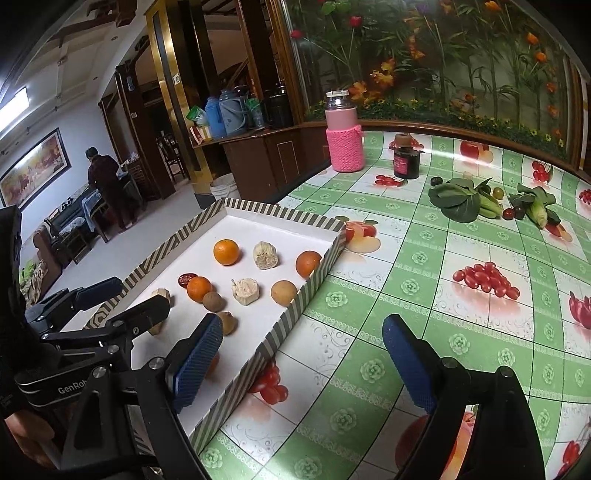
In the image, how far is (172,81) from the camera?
1.361 m

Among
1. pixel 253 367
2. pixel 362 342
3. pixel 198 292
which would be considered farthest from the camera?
pixel 198 292

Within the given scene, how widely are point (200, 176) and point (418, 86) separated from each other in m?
2.042

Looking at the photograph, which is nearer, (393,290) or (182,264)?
(393,290)

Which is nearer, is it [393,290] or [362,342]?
[362,342]

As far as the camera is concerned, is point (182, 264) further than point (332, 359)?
Yes

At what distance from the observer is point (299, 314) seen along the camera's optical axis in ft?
0.721

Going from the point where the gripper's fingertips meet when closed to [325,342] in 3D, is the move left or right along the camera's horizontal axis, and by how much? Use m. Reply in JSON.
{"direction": "right", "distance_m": 0.021}

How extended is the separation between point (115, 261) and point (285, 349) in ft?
9.236

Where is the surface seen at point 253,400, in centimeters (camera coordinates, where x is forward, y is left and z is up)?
(16.3, 4.1, -12.5)

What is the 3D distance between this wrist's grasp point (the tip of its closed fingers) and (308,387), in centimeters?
8.3

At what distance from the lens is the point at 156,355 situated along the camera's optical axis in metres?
0.198

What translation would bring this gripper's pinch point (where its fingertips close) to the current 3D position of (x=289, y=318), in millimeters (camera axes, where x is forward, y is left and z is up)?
(72, 12, -21)

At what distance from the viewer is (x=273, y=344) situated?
0.615 ft

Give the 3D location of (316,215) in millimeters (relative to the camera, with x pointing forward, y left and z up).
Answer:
(290, -19, 50)

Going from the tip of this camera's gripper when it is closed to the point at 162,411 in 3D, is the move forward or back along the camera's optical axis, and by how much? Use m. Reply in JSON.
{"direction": "back", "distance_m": 0.081}

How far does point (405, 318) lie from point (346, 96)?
43.7 cm

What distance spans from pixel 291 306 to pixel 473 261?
9.07 inches

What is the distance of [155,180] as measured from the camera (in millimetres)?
2946

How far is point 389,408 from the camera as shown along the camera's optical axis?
137 millimetres

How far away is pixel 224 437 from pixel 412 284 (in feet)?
0.787

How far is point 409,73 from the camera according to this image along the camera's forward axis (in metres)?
0.813

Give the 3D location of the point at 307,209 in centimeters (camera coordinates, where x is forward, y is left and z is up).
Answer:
(38.8, -1.1, 7.7)

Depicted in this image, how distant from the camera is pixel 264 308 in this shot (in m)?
0.235

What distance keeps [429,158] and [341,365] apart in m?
0.529

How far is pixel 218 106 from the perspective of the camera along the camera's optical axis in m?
1.331

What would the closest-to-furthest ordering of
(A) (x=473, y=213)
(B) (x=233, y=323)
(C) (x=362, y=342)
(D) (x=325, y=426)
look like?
(D) (x=325, y=426)
(C) (x=362, y=342)
(B) (x=233, y=323)
(A) (x=473, y=213)
